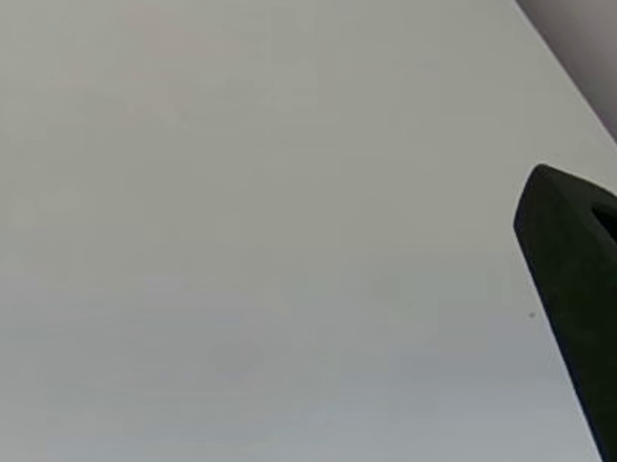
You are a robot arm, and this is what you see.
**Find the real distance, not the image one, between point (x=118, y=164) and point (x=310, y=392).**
179 mm.

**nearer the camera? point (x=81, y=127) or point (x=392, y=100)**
Point (x=81, y=127).

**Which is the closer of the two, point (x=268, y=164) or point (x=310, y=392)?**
Point (x=310, y=392).

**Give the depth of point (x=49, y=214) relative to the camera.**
496 mm.

